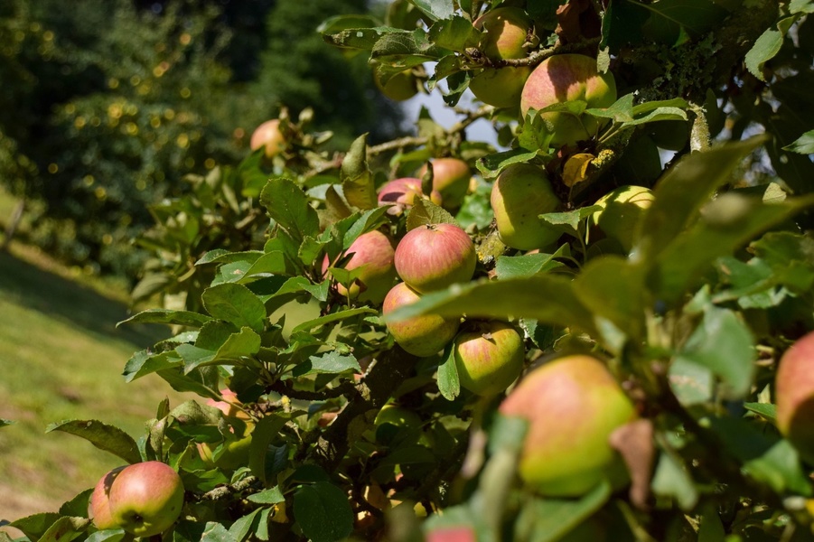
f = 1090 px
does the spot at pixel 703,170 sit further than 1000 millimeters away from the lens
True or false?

false

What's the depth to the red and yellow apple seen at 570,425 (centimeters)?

approximately 52.5 centimeters

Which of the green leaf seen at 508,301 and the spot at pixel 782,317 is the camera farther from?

the spot at pixel 782,317

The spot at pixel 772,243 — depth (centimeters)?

approximately 62.2 centimeters

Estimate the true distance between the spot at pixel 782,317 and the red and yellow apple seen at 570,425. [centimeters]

approximately 19.9 centimeters

